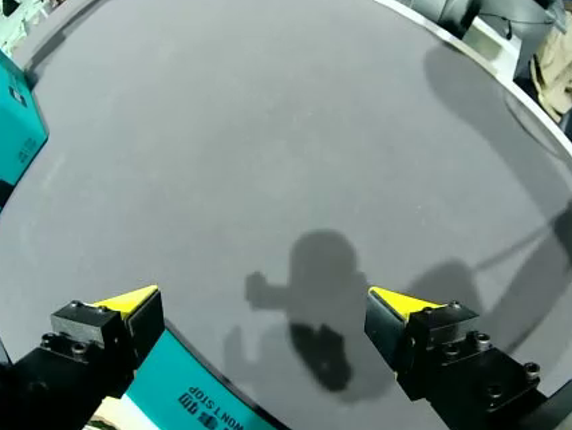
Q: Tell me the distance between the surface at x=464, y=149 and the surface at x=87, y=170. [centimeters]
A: 54.8 centimetres
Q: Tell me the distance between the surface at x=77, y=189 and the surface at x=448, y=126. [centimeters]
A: 55.2 centimetres
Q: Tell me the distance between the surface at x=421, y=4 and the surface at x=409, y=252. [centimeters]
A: 72.0 centimetres
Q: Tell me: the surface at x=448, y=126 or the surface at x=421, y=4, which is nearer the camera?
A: the surface at x=448, y=126
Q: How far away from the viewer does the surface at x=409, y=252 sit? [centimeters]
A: 30.4 centimetres
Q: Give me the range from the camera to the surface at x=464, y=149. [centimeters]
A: 32.8 centimetres
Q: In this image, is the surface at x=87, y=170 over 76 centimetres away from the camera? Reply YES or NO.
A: NO
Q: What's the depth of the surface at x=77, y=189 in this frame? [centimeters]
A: 34.5 centimetres
